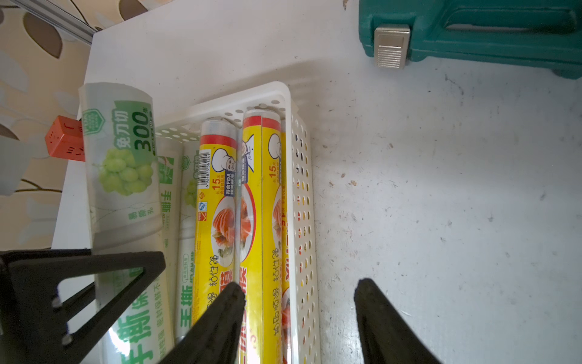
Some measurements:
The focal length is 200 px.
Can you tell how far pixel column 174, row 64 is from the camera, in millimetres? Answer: I'd estimate 380 millimetres.
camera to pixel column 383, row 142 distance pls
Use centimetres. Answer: Somewhere near 22.4 centimetres.
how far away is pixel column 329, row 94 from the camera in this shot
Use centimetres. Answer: Approximately 25.5 centimetres.
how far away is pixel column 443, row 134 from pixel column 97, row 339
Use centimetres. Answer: Around 32.1 centimetres.
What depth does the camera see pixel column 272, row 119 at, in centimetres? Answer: Roughly 20.4 centimetres from the viewpoint.
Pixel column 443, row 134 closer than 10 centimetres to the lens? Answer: No.
